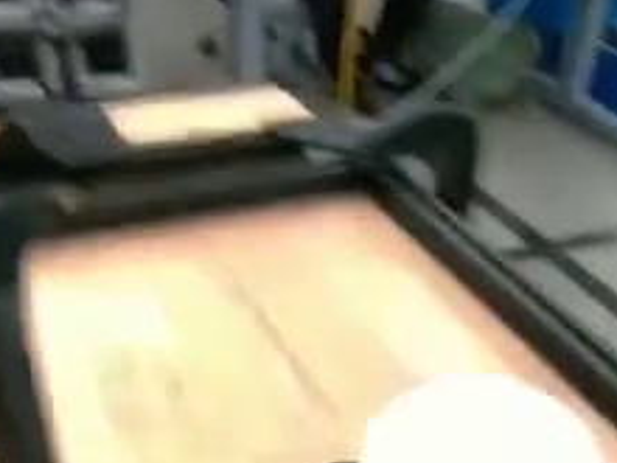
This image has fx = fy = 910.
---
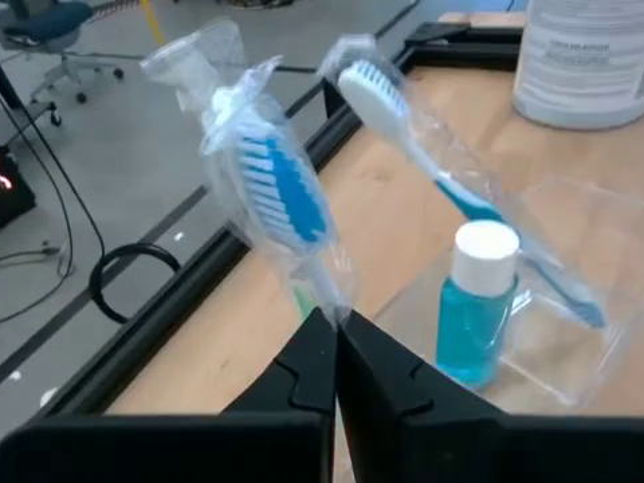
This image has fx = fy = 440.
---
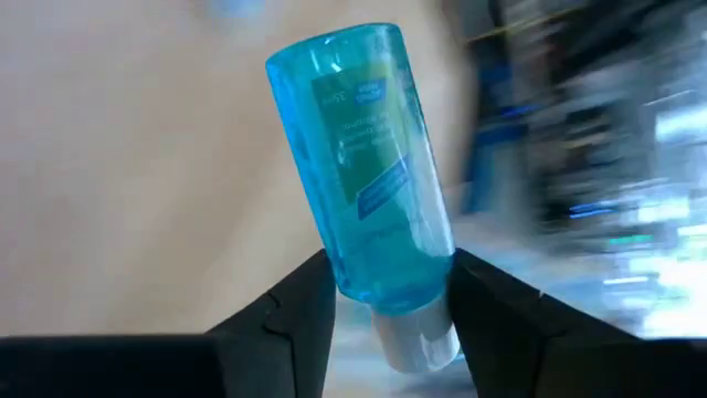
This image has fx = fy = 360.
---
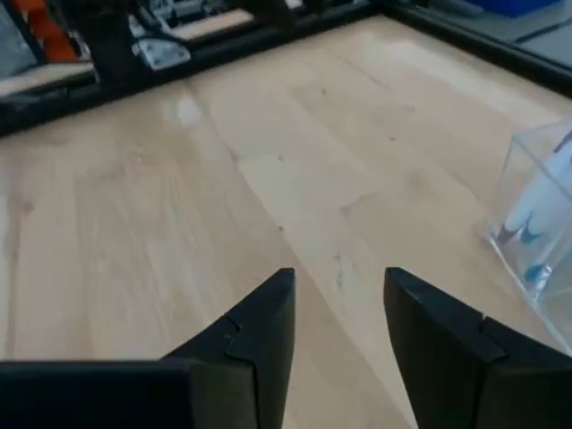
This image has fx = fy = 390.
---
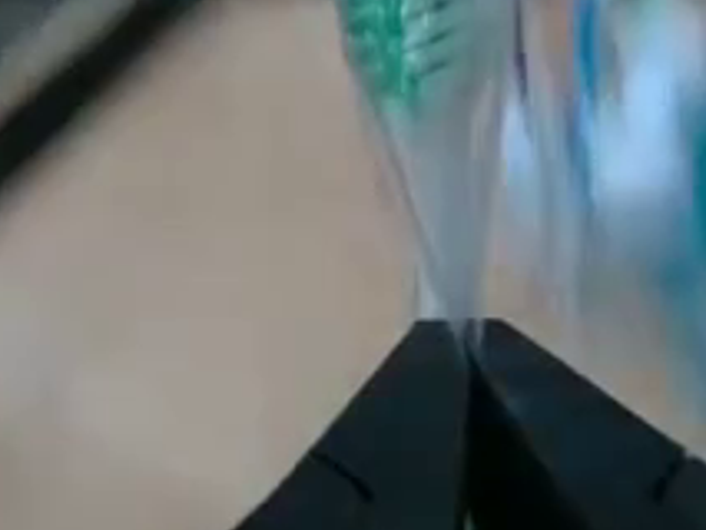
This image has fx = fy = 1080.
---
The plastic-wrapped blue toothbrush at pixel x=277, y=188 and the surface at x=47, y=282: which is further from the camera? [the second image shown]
The surface at x=47, y=282.
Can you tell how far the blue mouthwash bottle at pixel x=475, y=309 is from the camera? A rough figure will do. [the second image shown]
~0.2 m.
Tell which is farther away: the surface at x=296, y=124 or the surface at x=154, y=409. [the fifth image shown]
The surface at x=296, y=124.
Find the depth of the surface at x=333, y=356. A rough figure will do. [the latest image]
~0.4 m.
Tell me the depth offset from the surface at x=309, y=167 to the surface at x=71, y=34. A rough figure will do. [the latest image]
~0.3 m.
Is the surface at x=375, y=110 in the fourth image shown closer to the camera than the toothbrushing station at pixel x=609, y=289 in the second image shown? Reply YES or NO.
NO.
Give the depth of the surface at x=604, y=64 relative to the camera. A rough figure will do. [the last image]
~0.3 m.
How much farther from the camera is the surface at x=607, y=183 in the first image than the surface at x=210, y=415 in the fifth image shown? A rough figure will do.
2.2 m.
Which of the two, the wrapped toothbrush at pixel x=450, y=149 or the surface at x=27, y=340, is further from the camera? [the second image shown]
The surface at x=27, y=340.
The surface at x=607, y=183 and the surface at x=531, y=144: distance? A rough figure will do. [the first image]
~0.3 m.
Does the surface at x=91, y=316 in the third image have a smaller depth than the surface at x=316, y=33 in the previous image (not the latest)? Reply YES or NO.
YES.
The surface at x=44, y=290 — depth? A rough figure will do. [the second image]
~1.6 m.
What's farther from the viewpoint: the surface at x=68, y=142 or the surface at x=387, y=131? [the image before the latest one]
The surface at x=68, y=142.
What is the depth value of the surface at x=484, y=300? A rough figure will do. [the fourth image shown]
~0.2 m.
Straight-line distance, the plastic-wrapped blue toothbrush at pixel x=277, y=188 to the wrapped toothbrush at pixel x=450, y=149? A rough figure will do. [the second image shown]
~0.1 m.
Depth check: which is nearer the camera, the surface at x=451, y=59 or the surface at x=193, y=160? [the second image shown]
The surface at x=451, y=59.
